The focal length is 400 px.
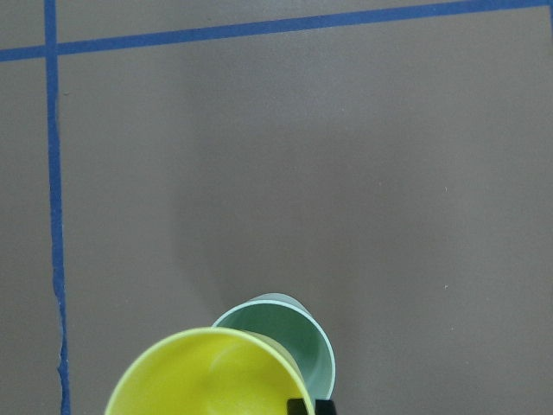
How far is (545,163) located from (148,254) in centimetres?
31.9

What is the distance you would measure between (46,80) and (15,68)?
0.094 ft

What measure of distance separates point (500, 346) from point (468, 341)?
0.02 m

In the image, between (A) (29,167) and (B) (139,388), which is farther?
(A) (29,167)

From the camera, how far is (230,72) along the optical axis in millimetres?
322

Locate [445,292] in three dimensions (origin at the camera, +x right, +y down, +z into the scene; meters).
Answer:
(0.130, 0.067, 0.306)

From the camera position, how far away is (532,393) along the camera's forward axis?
29.9cm

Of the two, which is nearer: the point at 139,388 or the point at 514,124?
the point at 139,388

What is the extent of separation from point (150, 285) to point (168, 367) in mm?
143

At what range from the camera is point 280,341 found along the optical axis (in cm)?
30.6

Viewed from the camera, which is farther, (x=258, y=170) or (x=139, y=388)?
(x=258, y=170)

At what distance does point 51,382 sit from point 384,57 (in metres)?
0.37

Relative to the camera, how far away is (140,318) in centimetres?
31.5

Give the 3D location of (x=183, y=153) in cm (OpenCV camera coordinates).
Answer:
(-7.5, -4.2, 32.1)

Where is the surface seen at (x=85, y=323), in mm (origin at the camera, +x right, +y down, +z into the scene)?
(-152, 94, 317)

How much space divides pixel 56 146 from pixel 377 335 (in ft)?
0.97

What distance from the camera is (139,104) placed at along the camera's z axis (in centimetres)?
32.4

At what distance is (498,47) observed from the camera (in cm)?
31.3

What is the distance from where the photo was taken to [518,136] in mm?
309

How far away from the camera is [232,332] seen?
0.17 metres

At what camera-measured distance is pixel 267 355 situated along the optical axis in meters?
0.21
